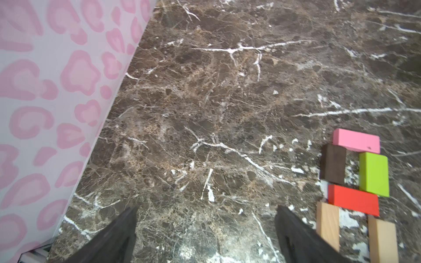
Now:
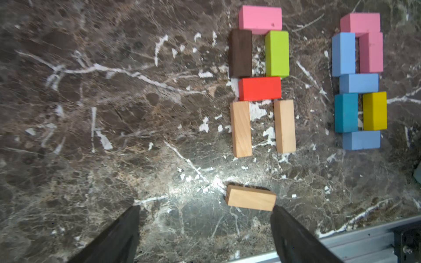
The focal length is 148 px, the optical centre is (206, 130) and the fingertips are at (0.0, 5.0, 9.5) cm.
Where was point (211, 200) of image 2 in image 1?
out of view
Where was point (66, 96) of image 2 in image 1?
[198, 156]
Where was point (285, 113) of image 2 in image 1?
[384, 235]
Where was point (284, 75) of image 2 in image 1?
[383, 194]
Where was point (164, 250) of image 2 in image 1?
out of view
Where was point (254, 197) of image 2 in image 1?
out of view
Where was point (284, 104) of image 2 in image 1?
[383, 225]
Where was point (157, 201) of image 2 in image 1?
out of view
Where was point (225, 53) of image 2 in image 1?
[318, 158]
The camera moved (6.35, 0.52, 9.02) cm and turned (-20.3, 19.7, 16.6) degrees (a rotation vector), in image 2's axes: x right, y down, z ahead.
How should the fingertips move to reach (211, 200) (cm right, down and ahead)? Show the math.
Match in image 1: out of view, so can't triangulate
Depth by eye ≈ 22.3 cm
Right of the camera ≈ 0.8 cm
Down from the camera ≈ 9.8 cm
From the fingertips = (right, down, depth) − fingertips = (0.8, 9.8, 22.3) − (0.0, 5.0, 9.5) = (0.8, 4.8, 12.8) cm
Between the fingers? no
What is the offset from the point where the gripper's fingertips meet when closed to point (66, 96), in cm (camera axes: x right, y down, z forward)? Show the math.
Match in image 1: (198, 156)
Lens distortion: small
Corrected for the turn = (198, 156) rotated by (20.3, -19.7, -16.6) degrees = (145, 112)
Shift in x = 145 − 66 = 79 px
Pixels from centre = 145 − 206 = -61 px
Depth = (focal length × move right − pixels from centre × move ahead) / shift = (148 × 6.35 − (-61) × 9.02) / 79 = (939.8 − (-550.22)) / 79 = 1490.02 / 79 = 18.9 cm
Right of the camera ≈ -18.0 cm
Down from the camera ≈ -4.2 cm
From the fingertips = (right, down, depth) − fingertips = (-18.0, -4.2, 18.9) − (0.0, 5.0, 9.5) = (-18.0, -9.2, 9.4) cm
Between the fingers? no
